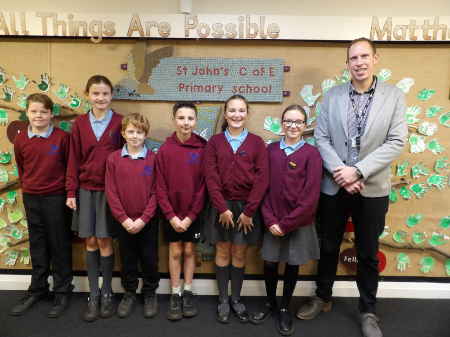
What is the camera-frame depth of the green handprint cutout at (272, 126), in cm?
218.2
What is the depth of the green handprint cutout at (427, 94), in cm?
213.5
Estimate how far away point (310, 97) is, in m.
2.162
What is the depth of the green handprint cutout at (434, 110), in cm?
214.6
